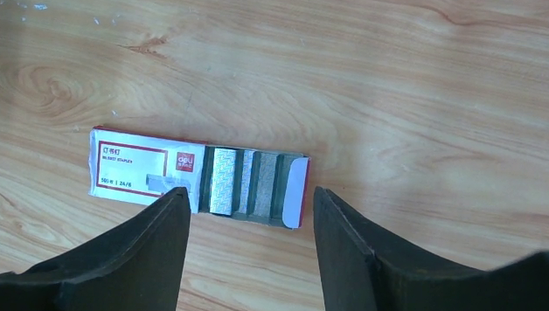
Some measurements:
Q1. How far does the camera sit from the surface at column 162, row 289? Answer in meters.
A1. The depth is 0.105 m.

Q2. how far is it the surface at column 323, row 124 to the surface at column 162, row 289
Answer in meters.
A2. ~0.125 m

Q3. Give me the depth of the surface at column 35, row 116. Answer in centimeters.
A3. Close to 22.1 cm.

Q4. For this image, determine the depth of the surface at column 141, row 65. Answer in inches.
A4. Approximately 8.3 in.

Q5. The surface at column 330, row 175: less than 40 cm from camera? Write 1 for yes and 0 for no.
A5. 1

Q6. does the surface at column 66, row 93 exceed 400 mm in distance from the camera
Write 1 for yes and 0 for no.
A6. 0

